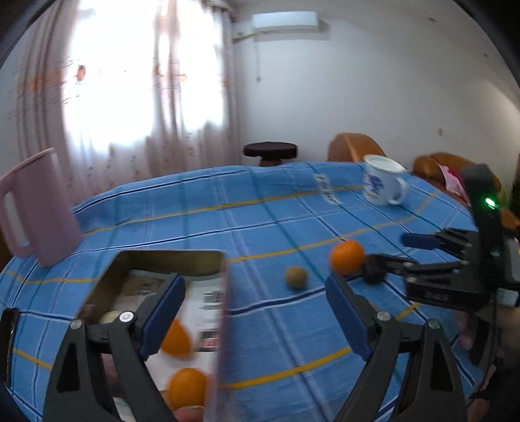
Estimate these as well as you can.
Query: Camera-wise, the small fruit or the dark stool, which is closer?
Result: the small fruit
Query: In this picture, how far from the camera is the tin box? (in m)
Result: 0.212 m
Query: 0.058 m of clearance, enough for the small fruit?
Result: yes
